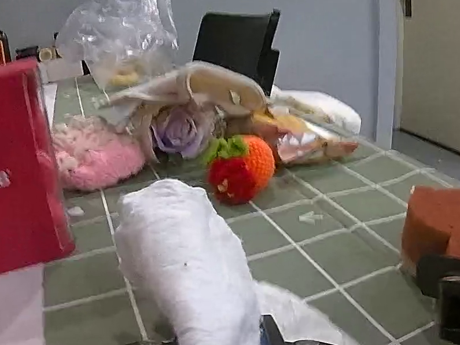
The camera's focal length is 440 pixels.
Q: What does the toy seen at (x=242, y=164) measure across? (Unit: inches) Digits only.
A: 1.9
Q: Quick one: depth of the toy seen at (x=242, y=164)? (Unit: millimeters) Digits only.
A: 295
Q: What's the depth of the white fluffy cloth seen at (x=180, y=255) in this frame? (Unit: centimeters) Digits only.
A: 12.8
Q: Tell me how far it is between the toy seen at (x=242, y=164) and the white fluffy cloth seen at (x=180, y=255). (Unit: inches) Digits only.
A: 6.9
